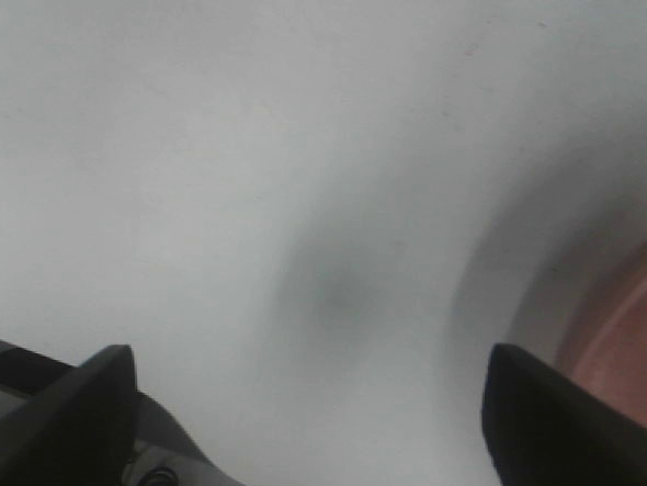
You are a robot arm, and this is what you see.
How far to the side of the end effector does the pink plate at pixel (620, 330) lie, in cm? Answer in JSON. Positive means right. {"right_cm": 11.5}
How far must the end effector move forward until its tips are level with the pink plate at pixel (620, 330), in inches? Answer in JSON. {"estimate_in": 2.8}
